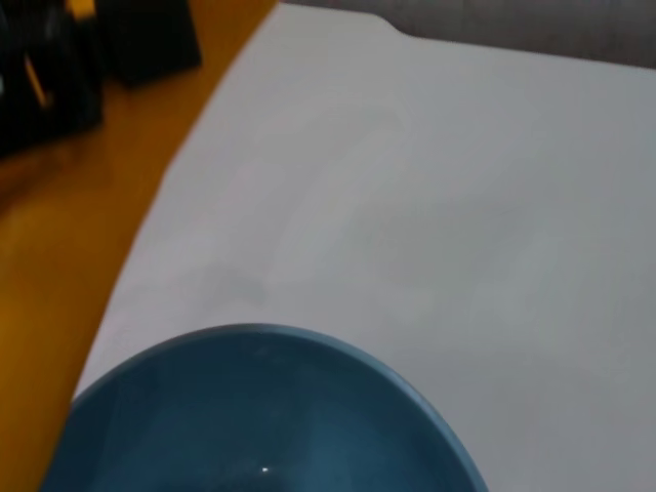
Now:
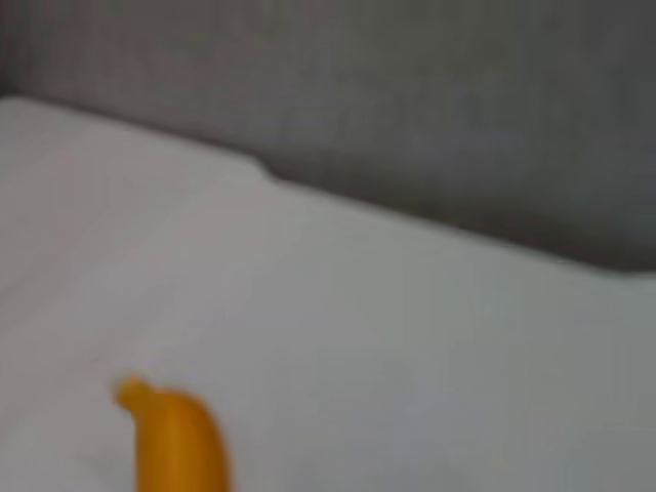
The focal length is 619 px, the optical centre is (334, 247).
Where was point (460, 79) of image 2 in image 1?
out of view
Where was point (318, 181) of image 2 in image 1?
[458, 22]
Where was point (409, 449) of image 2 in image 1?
[634, 340]
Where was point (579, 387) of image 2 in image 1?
out of view
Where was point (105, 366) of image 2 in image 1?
[266, 267]
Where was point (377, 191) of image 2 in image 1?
[536, 23]
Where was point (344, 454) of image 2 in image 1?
[555, 350]
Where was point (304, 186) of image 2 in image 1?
[442, 30]
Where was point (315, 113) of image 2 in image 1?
out of view
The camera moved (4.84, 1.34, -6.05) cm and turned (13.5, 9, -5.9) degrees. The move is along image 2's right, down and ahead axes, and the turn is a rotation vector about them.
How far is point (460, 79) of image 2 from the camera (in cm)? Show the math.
Same point in image 1: out of view, so can't triangulate
Estimated depth ≈ 51.1 cm
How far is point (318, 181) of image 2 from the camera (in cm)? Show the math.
Same point in image 1: (458, 22)
Lens distortion: small
Without the rotation = (458, 22) rotated by (-13.5, -9, 5.9) degrees = (369, 187)
Parallax in x = 369 - 318 = 51 px
Pixels from centre = 369 - 334 = 35 px
Depth = (focal length × move right - pixels from centre × move ahead) / parallax = (619 × 4.84 - 35 × (-6.05)) / 51 = (2995.96 - (-211.75)) / 51 = 3207.71 / 51 = 62.9 cm
